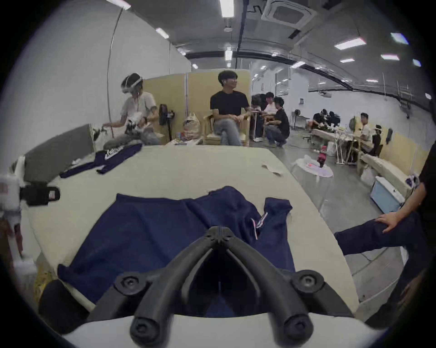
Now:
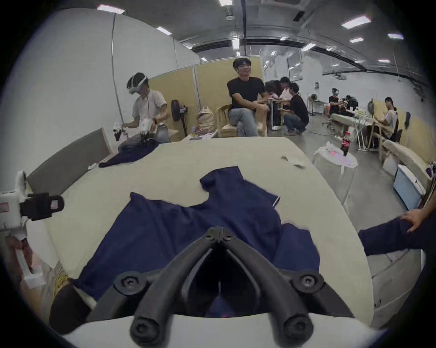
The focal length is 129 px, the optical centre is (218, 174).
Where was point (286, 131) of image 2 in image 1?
[266, 143]
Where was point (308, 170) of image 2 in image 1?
[286, 178]
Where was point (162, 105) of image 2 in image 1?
[151, 108]
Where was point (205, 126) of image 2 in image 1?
[190, 132]
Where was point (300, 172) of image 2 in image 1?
[278, 179]
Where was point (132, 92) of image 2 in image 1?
[125, 91]
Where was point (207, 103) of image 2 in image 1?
[194, 110]
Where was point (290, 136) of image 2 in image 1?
[270, 148]
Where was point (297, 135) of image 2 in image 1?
[277, 147]
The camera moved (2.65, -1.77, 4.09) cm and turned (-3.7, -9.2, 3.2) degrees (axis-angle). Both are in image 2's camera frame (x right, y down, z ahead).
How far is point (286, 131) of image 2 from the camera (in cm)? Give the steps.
Same point in image 1: (266, 143)
Lens distortion: too large to triangulate
Depth by eye ≈ 252.9 cm
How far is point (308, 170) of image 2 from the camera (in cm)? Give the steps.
Same point in image 1: (286, 178)
Lens distortion: too large to triangulate
Depth by eye ≈ 49.7 cm
